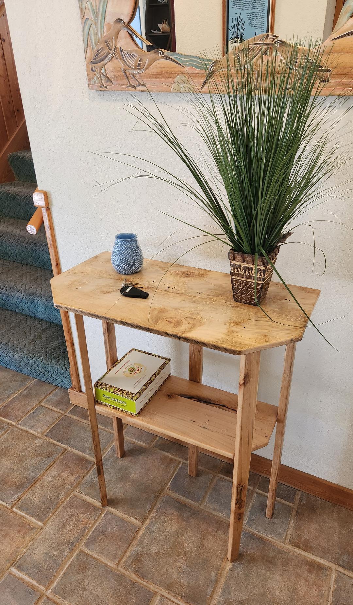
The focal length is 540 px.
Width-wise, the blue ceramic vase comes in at 0.1 m.
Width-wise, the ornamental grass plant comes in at 0.6 m.
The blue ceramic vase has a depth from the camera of 1.6 m.
